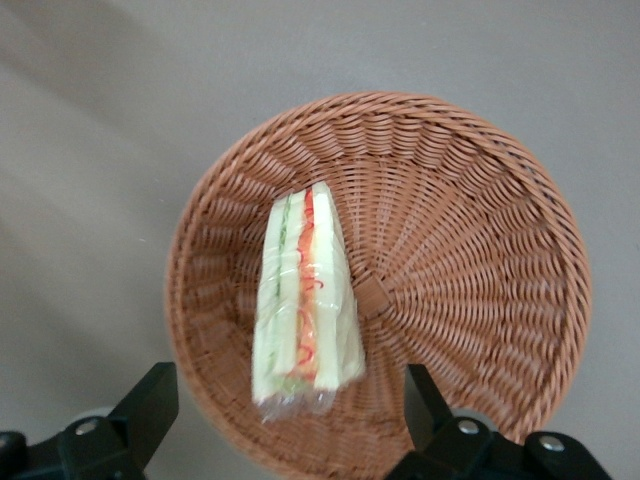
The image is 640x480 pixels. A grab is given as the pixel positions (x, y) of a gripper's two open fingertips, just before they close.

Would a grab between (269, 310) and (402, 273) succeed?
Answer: No

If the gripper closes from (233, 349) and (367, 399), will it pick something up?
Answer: Yes

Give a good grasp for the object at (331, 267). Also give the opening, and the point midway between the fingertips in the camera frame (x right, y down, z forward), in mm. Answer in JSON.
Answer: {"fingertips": [[232, 336], [370, 323]], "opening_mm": 84, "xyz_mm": [-13, 51, 233]}

